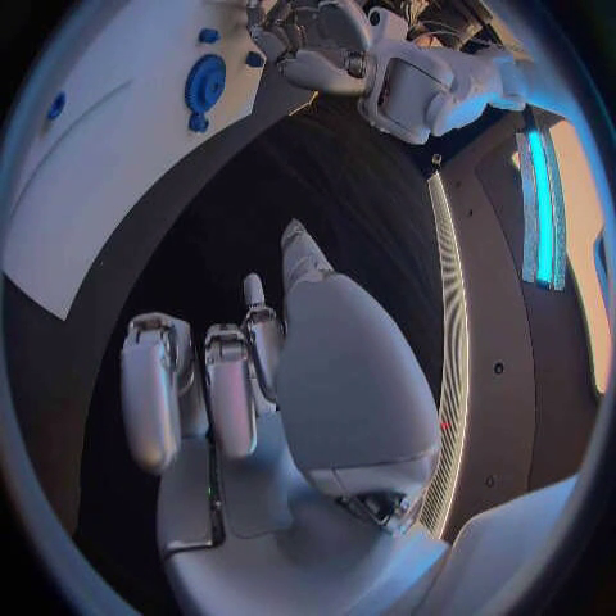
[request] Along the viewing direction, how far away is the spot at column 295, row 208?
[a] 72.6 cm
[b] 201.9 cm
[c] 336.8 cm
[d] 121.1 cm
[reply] [a]
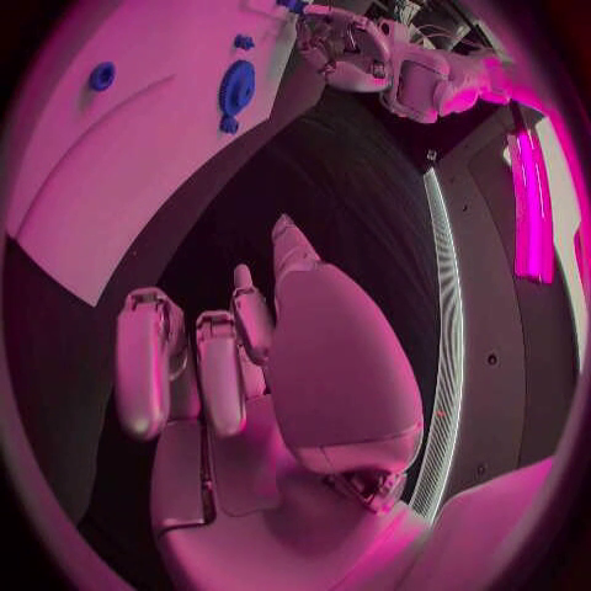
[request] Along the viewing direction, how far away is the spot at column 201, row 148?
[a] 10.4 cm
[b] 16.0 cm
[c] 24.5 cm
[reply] [b]
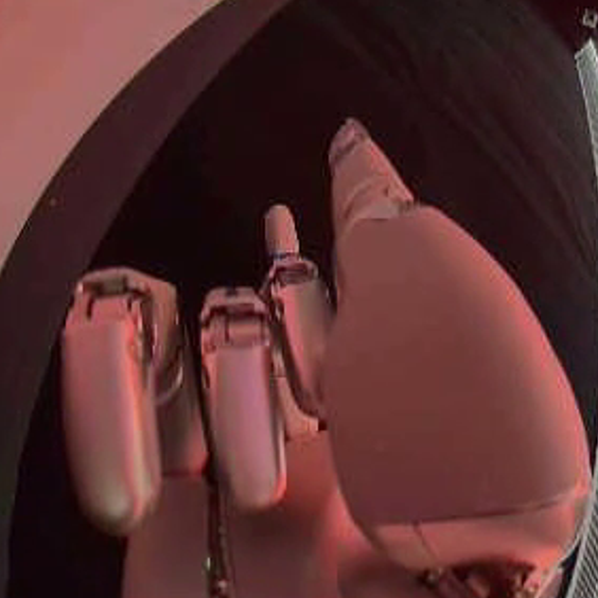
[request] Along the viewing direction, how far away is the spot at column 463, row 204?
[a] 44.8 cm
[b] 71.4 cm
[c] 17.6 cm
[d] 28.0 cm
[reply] [b]
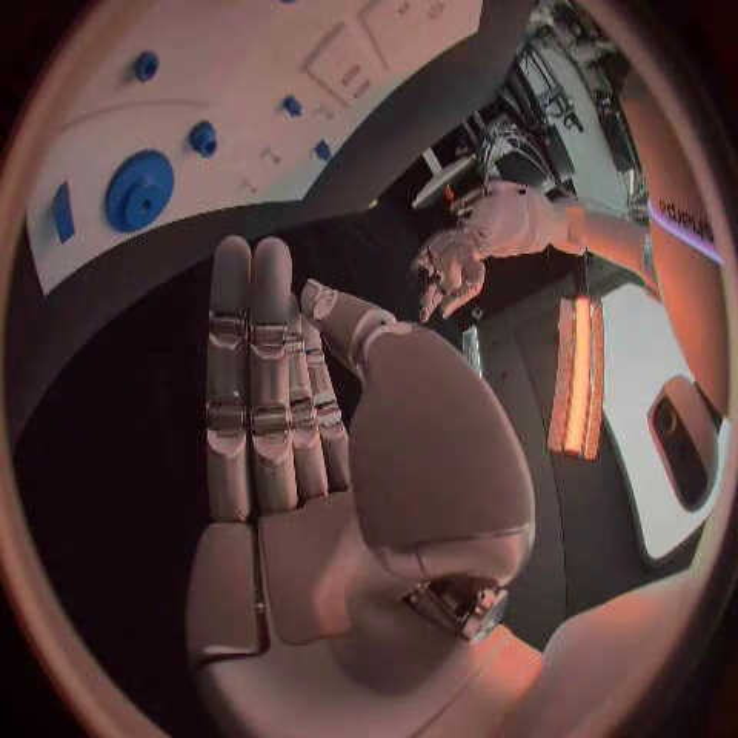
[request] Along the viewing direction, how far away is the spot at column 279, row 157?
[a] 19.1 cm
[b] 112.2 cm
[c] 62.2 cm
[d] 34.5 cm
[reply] [a]
